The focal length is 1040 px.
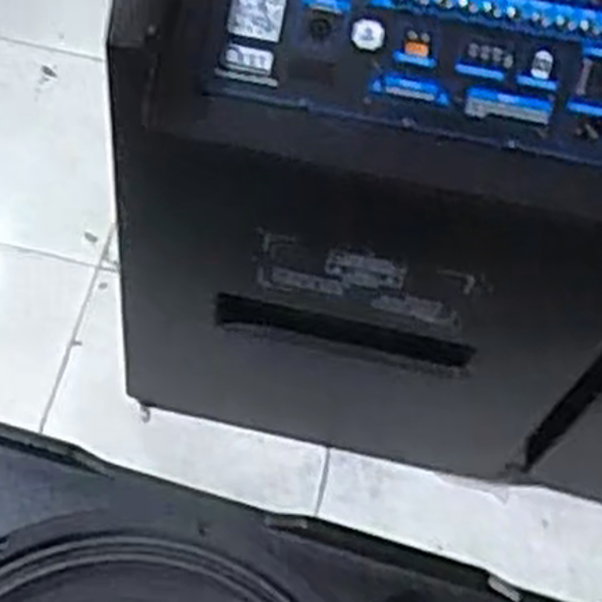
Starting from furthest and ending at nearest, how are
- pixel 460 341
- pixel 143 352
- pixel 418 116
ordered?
pixel 143 352 → pixel 460 341 → pixel 418 116

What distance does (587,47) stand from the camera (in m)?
0.890

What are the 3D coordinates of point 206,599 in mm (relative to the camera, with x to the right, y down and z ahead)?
(-79, 248, 875)

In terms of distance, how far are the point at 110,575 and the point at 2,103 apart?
1075 millimetres

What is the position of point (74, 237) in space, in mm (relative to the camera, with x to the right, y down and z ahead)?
(-354, -99, 1593)

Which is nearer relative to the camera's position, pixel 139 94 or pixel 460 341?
pixel 139 94

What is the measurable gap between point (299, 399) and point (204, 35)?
615 mm

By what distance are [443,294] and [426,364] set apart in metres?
0.176

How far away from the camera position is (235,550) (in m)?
0.885

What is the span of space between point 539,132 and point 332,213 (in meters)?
0.197

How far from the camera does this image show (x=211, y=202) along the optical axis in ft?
3.237

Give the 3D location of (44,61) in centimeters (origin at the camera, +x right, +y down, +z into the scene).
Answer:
(-44.9, -42.1, 177.3)

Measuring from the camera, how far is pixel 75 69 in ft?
5.820

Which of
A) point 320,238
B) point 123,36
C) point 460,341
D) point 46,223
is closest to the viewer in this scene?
point 123,36

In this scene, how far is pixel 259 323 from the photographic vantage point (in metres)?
1.216

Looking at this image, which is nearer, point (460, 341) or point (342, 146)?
point (342, 146)

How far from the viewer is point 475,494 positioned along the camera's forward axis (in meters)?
1.498

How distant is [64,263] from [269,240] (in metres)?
0.639

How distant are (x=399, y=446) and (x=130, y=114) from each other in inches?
28.86

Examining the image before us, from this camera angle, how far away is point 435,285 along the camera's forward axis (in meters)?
1.064

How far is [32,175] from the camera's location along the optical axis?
1.663 metres

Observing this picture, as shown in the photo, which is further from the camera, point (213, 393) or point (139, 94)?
point (213, 393)

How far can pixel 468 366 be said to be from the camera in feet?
4.007
